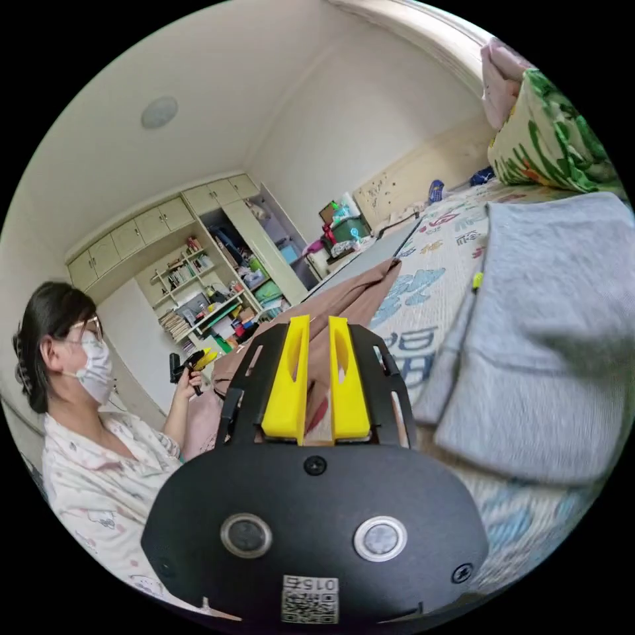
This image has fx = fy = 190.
> Camera distance of the spot at (185, 313) in meters? Answer in a sentence.
It's roughly 3.07m from the lens.
> Estimate the distance between the camera and the spot at (280, 296). Give it in meters. Tell me briefly.
Looks like 4.07m.
> Find the distance between the spot at (224, 249) and the camera. Give it in meters. Answer in a sentence.
That's 3.50m.
> Is the spot at (348, 184) nearer the camera than the spot at (249, 210), or is it the reverse? Answer in a sentence.
It's the spot at (348, 184).
